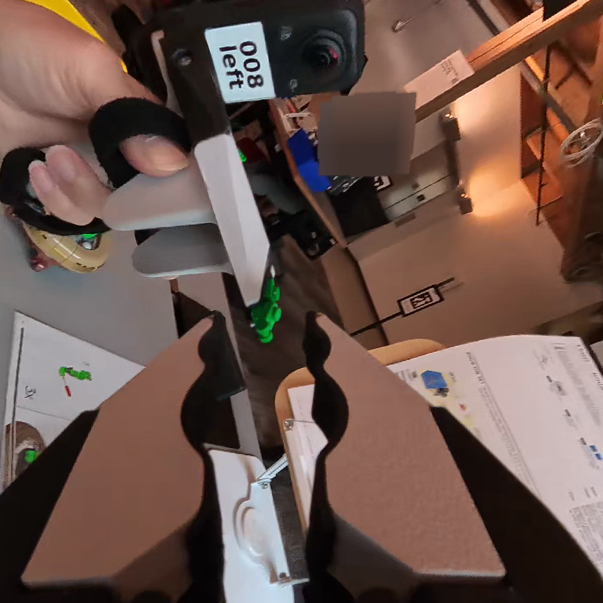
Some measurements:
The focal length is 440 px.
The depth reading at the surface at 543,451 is 49.5 cm.
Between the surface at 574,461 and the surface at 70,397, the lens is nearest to the surface at 70,397.
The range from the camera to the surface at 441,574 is 6.0 cm.
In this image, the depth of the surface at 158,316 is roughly 62.2 cm.
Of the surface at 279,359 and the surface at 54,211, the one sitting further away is the surface at 279,359.
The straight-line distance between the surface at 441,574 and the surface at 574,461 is 53.3 cm.
